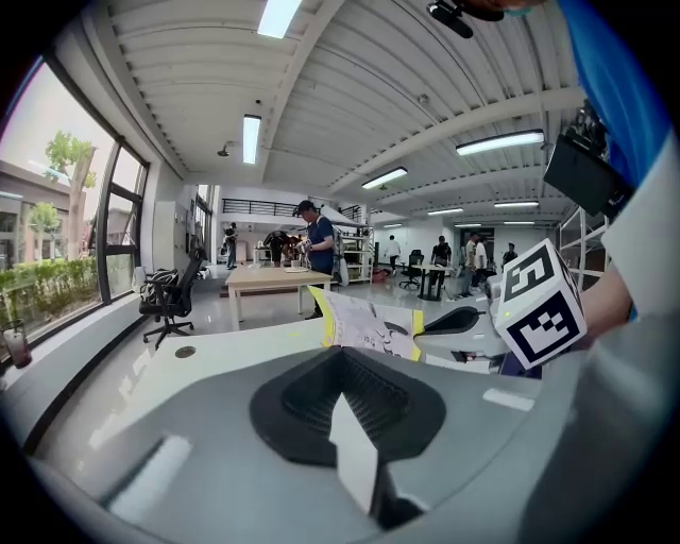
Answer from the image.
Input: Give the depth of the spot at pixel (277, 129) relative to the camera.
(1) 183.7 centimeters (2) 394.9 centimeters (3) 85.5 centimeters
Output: 1
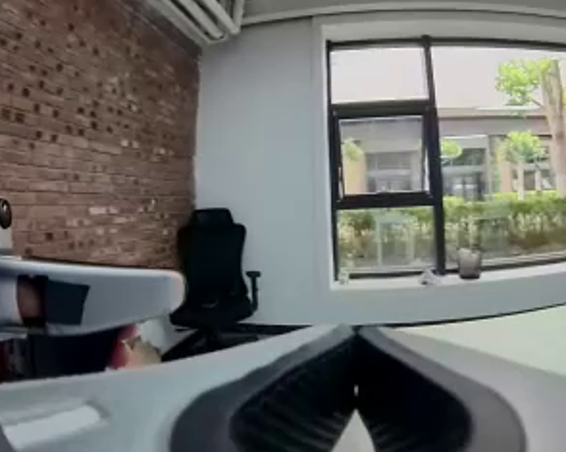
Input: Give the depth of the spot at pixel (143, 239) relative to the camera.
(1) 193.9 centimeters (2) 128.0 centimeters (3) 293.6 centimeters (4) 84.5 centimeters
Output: 1
